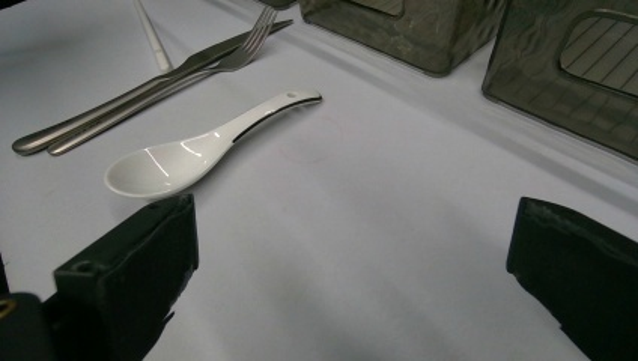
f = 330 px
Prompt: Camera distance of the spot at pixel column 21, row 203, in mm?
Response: 197

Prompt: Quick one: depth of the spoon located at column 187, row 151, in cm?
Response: 19.2

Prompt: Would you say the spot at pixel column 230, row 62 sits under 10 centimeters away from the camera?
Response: Nope.

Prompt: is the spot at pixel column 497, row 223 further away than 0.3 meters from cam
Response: Nope.

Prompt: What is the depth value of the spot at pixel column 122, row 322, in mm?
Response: 57

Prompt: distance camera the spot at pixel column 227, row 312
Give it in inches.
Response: 5.5

